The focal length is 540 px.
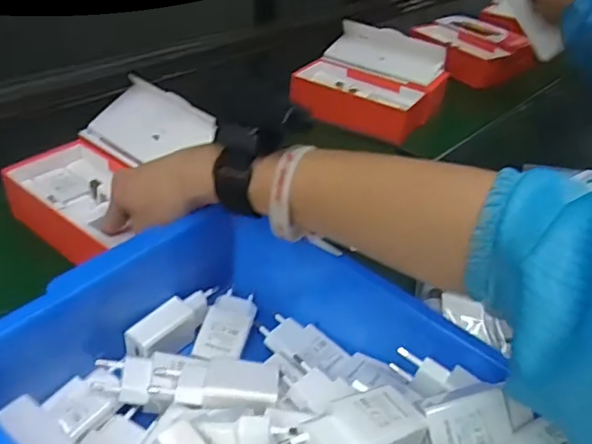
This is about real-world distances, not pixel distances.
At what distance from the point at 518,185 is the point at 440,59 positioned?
22.25 inches

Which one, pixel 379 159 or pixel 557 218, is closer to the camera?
pixel 557 218

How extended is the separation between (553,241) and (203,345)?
0.837ft

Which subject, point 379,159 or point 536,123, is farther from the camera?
point 536,123

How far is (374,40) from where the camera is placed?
2.716ft

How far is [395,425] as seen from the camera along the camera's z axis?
292 mm

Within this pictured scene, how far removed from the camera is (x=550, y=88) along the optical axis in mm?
880

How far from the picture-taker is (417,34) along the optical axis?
1.010 m

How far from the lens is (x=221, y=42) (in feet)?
3.373

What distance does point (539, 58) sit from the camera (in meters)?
0.916

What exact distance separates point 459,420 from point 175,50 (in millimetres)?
827

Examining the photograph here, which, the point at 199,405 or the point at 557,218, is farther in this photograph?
the point at 199,405

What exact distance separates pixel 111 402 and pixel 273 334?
0.425 feet

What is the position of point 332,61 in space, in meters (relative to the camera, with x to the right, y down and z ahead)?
(0.055, -0.242, 0.822)

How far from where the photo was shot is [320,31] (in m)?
1.124

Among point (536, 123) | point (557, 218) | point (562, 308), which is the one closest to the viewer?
point (562, 308)

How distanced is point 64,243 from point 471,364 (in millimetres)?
373

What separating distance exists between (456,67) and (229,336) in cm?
80.4

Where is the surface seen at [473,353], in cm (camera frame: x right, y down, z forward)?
(11.3, 8.3, 34.7)

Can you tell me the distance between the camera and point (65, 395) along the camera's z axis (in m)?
0.357

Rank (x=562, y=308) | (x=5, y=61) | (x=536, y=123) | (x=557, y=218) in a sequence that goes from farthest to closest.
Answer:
(x=5, y=61), (x=536, y=123), (x=557, y=218), (x=562, y=308)

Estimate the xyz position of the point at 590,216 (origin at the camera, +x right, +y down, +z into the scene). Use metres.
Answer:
(0.135, -0.003, 0.250)

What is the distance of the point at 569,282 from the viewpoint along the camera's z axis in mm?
237
